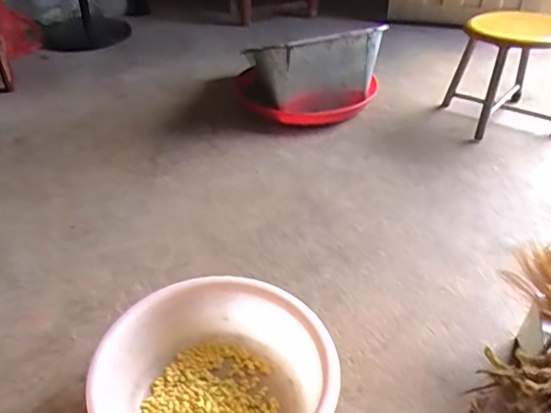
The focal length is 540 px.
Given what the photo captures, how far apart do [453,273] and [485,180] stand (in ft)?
1.12

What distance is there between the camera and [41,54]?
6.396ft

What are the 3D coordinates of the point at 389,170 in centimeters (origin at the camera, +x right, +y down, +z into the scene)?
(29.1, -9.2, 139.0)

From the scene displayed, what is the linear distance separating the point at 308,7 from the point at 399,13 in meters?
0.37

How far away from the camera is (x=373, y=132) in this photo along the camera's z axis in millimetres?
1543

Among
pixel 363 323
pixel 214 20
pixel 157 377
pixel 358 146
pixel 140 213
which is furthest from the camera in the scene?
pixel 214 20

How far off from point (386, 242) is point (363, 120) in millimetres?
518

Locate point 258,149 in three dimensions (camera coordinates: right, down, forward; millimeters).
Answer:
(-48, -154, 1451)

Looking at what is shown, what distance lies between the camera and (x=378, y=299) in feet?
3.54

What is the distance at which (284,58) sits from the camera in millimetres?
1417

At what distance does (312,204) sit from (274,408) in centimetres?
53.2

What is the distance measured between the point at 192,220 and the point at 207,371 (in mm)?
407

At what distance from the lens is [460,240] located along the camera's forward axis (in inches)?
47.13

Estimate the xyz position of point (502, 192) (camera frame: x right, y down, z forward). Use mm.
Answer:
(540, -33, 1309)

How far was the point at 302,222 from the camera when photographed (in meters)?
1.23

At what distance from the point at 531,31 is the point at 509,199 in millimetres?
525

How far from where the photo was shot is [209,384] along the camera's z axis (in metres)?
0.90

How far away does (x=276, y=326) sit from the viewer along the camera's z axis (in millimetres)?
957

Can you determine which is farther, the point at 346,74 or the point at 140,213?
the point at 346,74

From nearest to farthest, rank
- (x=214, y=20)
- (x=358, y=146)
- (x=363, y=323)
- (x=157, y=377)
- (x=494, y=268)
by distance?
(x=157, y=377) → (x=363, y=323) → (x=494, y=268) → (x=358, y=146) → (x=214, y=20)

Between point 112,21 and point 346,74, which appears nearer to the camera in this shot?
point 346,74

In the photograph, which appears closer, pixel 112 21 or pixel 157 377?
pixel 157 377

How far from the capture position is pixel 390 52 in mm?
2036
